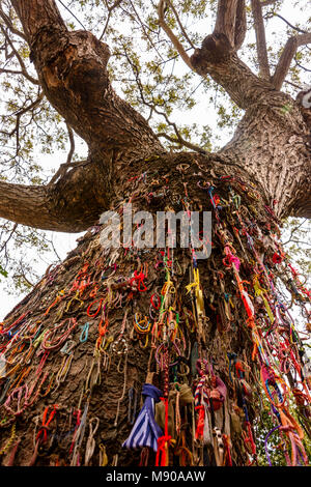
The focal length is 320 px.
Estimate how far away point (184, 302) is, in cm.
108.2
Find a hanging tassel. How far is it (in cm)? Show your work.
Location: (164, 441)
Edge pixels: (162, 465), (167, 398)
Size in the image = √((167 − 162)² + (465 − 398)²) = 67 px
Physical size ≈ 15.8 cm
Distance from the camera = focal length × physical size / size in the image = 320 × 15.8 / 67 = 75.5 cm
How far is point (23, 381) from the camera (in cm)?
89.6
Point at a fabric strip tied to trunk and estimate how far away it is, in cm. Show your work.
Location: (145, 422)
Edge pixels: (140, 447), (153, 385)
Size in the image = √((153 − 140)² + (447 − 385)²) = 63 px
Physical size ≈ 15.2 cm
Distance from the camera = focal length × physical size / size in the image = 320 × 15.2 / 63 = 77.2 cm
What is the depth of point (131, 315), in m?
1.026
